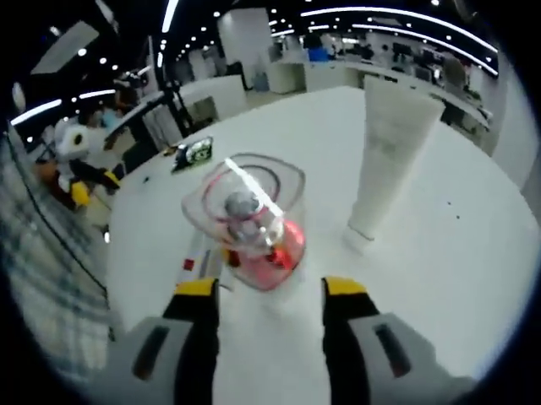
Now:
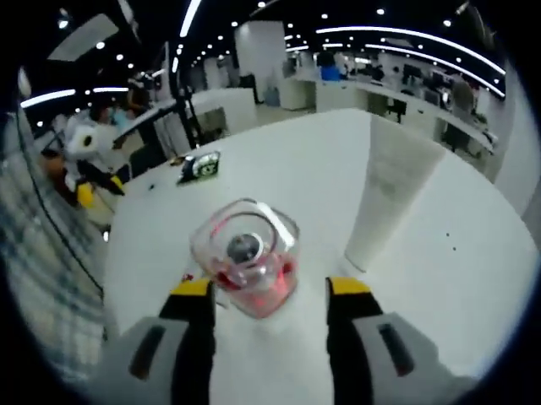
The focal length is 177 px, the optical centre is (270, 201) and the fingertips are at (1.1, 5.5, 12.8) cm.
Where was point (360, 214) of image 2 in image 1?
[361, 184]
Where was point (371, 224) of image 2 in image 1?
[373, 188]
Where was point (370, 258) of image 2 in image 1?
[375, 224]
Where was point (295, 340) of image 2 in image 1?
[303, 325]
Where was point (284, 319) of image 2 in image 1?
[292, 301]
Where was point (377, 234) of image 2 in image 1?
[380, 199]
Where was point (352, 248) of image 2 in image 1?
[355, 216]
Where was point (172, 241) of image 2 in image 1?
[171, 233]
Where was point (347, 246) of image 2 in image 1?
[350, 217]
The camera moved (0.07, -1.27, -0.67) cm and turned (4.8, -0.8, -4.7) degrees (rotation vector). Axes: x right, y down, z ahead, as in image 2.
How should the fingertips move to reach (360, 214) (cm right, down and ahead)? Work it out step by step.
Match in image 1: (361, 184)
Lens distortion: too large to triangulate
Estimated depth ~ 14.9 cm
Right of the camera ~ 8.3 cm
Down from the camera ~ 1.3 cm
From the fingertips = (right, down, depth) - fingertips = (8.3, 1.3, 14.9) - (1.1, 5.5, 12.8) = (7.2, -4.2, 2.1) cm
If I closed now, would that point be between the fingertips? no
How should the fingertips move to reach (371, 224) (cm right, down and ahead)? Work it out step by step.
Match in image 1: (373, 188)
Lens distortion: too large to triangulate
Estimated depth ~ 13.6 cm
Right of the camera ~ 8.8 cm
Down from the camera ~ 2.0 cm
From the fingertips = (right, down, depth) - fingertips = (8.8, 2.0, 13.6) - (1.1, 5.5, 12.8) = (7.7, -3.5, 0.8) cm
If I closed now, would that point be between the fingertips? no
